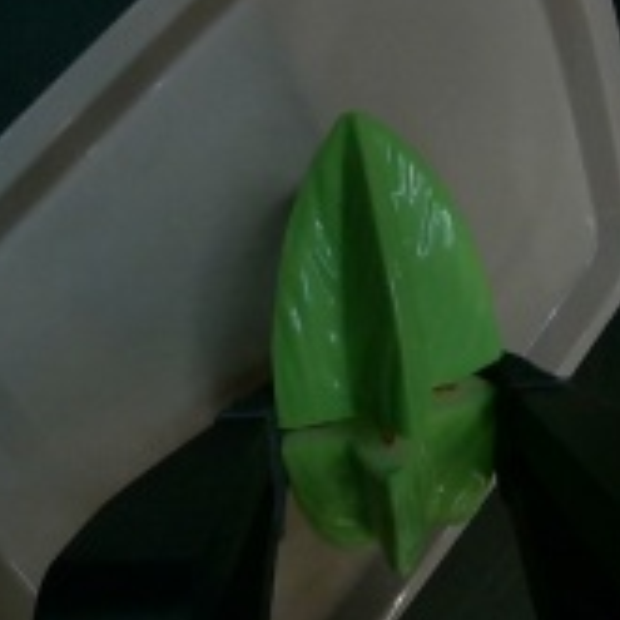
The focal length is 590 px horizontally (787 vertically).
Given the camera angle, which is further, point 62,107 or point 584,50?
point 584,50

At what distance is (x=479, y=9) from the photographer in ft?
0.54

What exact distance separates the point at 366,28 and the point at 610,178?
101mm

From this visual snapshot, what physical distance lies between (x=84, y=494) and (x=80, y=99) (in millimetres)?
69

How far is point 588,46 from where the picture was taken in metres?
0.18

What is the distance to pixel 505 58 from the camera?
6.76 inches

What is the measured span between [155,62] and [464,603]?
0.17 metres

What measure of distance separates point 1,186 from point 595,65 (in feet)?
0.56

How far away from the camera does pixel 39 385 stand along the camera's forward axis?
13.9cm

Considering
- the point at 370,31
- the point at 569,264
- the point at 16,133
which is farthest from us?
the point at 569,264

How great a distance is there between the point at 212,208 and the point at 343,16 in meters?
0.05

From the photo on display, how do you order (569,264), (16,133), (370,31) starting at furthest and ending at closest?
(569,264), (370,31), (16,133)

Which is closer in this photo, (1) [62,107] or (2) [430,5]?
(1) [62,107]

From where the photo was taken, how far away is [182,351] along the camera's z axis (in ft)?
0.49

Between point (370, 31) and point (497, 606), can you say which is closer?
point (370, 31)

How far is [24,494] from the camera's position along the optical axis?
141 millimetres

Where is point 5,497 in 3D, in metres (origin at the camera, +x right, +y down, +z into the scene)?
(-0.068, 0.031, 0.140)

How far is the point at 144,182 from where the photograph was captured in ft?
0.46

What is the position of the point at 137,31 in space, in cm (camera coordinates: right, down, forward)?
(-3.7, -4.5, 13.1)

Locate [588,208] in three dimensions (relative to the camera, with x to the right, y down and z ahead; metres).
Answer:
(0.097, -0.027, 0.197)

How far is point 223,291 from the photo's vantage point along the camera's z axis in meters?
0.15

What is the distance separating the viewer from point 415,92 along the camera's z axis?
0.16m

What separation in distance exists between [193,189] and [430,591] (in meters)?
0.13
